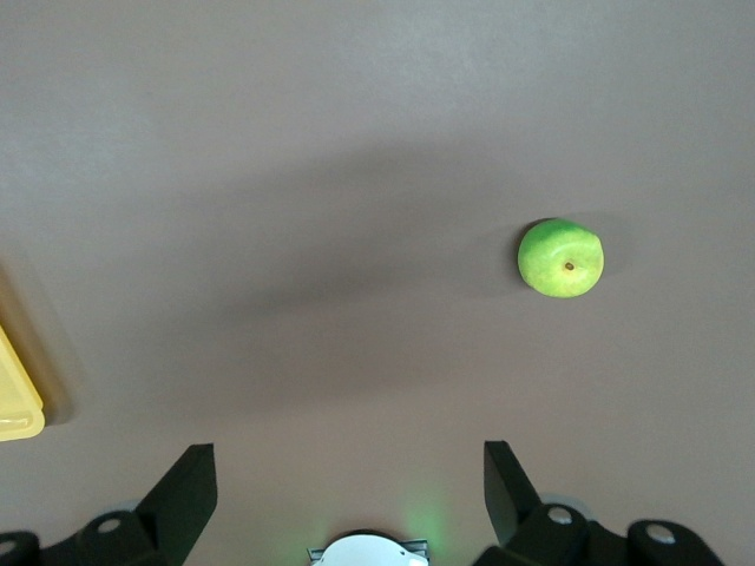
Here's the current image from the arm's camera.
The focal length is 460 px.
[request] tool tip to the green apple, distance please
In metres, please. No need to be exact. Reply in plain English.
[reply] The green apple sits 0.35 meters from the gripper's fingertips.
